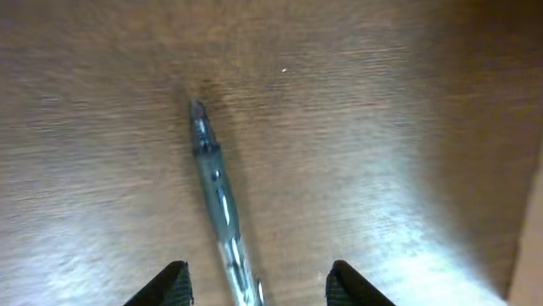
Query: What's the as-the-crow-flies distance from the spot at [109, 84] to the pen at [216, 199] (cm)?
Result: 5.7 cm
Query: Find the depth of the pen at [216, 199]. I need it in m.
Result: 0.127 m
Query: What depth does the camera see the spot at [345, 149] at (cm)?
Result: 13.3 cm
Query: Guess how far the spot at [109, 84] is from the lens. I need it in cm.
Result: 11.0 cm
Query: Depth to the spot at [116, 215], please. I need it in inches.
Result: 5.1 in
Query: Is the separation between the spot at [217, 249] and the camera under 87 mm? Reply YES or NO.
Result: NO
